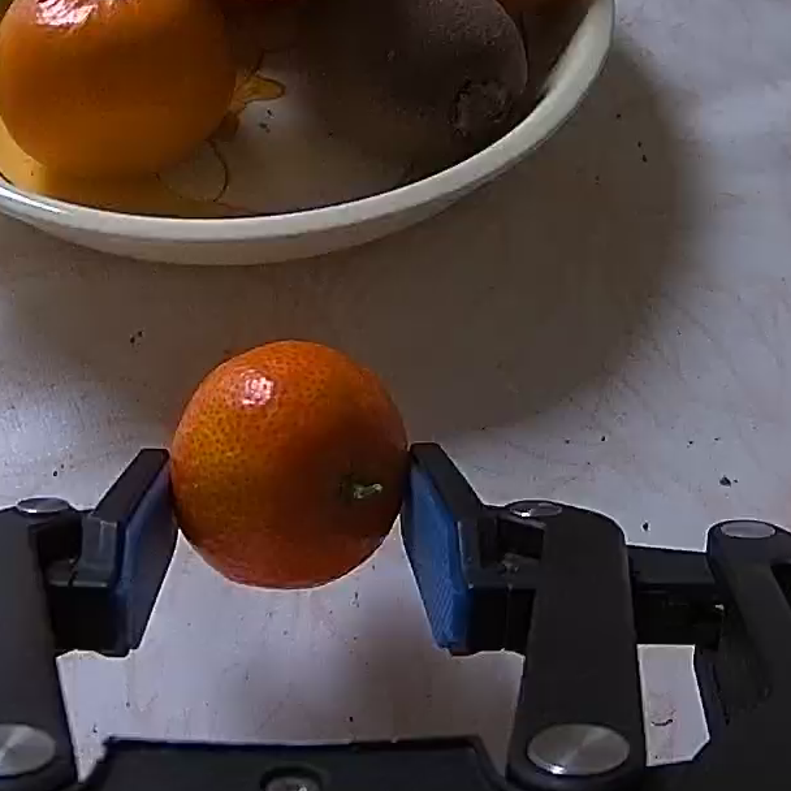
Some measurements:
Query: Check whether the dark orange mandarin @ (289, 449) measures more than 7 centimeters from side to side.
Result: no
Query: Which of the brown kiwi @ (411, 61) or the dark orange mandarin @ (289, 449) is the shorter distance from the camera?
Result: the dark orange mandarin
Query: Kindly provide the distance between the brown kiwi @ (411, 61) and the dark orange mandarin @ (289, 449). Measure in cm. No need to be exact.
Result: about 11 centimeters
